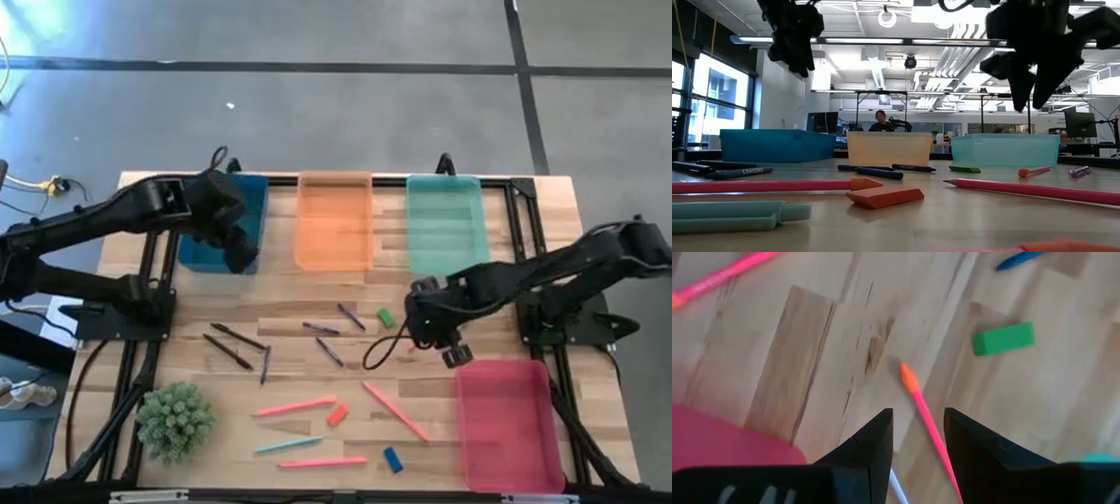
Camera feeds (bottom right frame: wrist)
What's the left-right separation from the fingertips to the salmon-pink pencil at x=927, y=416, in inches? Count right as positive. +0.5
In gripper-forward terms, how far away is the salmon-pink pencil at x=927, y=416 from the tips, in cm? 7.6
